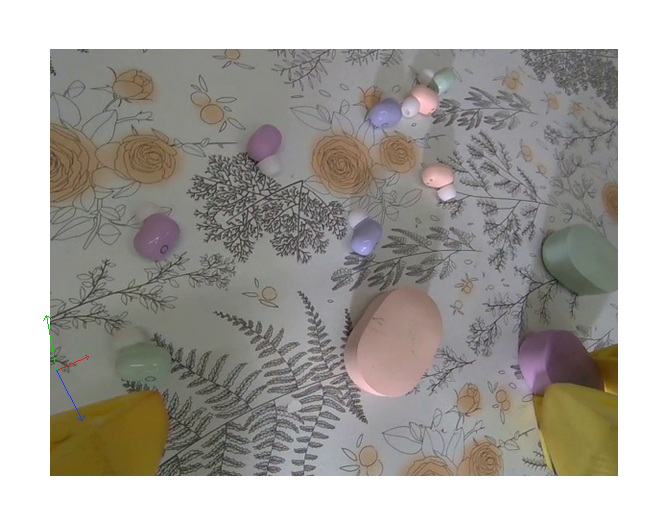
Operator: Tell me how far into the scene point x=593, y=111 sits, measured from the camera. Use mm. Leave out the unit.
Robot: 337
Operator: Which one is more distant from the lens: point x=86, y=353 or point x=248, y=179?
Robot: point x=248, y=179
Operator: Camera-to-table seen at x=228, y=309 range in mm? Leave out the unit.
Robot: 186
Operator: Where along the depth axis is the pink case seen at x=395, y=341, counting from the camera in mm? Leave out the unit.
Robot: 185
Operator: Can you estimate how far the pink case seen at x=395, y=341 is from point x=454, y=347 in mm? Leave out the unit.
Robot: 62
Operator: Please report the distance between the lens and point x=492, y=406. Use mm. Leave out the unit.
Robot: 228
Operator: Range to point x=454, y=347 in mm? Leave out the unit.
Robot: 228
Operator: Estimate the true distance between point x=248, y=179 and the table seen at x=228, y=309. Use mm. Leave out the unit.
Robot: 71
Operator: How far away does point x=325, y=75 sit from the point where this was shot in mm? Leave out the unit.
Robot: 238
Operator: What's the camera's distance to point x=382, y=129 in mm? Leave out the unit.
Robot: 245
